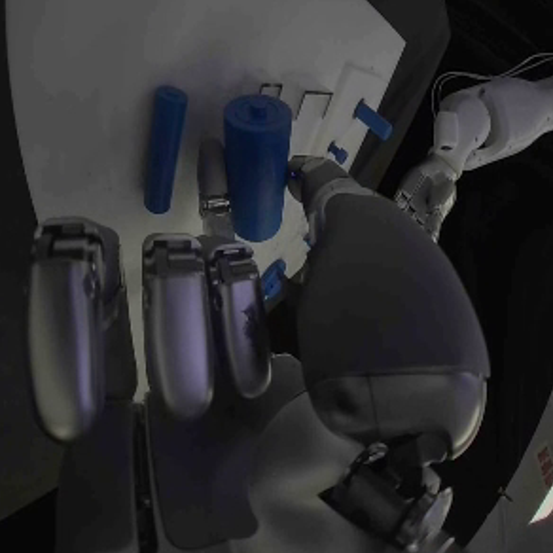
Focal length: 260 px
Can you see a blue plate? No
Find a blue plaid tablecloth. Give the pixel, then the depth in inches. This photo doesn't show any blue plaid tablecloth.
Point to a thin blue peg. x=165, y=146
